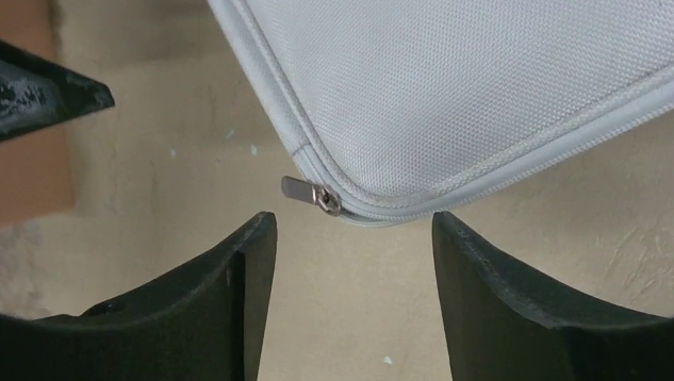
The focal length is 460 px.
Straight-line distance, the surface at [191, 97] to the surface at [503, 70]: 23.7 centimetres.
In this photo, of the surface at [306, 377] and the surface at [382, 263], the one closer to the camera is the surface at [382, 263].
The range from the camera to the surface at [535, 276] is 9.2 centimetres.
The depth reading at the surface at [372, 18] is 17.6 centimetres.
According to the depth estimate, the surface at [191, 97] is 32.9 centimetres from the camera.
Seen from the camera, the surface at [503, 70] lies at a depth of 15.5 centimetres.
